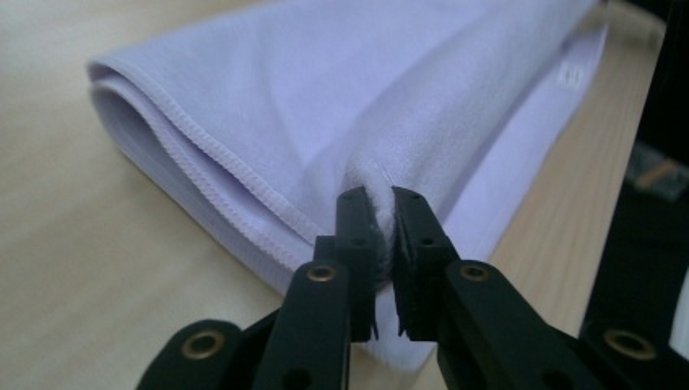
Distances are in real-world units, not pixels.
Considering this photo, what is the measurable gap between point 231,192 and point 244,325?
0.180 ft

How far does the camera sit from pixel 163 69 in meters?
0.14

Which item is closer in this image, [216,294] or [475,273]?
[475,273]

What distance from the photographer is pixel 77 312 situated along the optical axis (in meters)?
0.13

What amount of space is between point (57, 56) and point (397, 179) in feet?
0.67

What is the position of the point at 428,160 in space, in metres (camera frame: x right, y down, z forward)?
(0.036, -0.015, 0.153)

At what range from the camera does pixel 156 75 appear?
0.418ft

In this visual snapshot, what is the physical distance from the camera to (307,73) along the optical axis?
196 mm

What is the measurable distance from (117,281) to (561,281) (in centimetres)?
21.5

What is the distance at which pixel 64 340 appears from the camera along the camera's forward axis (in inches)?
4.86

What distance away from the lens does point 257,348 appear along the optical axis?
6.4 centimetres

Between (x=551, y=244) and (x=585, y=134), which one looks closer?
(x=551, y=244)

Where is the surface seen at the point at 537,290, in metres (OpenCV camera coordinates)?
(0.101, 0.050, 0.184)

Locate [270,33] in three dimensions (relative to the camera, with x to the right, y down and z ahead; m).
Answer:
(-0.042, -0.091, 0.197)

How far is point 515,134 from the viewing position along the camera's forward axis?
23.5 centimetres

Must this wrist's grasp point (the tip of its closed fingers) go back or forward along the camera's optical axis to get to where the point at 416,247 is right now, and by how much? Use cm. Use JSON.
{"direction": "back", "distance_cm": 3.7}

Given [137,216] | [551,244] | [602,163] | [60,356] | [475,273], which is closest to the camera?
[475,273]

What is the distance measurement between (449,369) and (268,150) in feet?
0.35

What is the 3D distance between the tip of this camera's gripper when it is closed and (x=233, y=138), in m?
0.06

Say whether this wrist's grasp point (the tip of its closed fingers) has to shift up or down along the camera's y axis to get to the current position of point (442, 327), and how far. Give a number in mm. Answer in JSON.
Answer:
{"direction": "down", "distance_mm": 21}

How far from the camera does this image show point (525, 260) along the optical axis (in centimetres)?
19.4

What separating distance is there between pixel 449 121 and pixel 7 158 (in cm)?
20.2

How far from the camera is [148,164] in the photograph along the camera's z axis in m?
0.16

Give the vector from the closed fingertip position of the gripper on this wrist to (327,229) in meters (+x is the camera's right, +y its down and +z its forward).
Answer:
(-0.015, 0.004, 0.007)

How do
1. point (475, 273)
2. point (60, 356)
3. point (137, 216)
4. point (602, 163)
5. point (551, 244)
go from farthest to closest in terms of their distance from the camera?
point (602, 163) > point (551, 244) > point (137, 216) > point (60, 356) > point (475, 273)

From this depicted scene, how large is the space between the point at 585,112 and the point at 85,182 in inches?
13.81

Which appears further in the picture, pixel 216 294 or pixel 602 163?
pixel 602 163
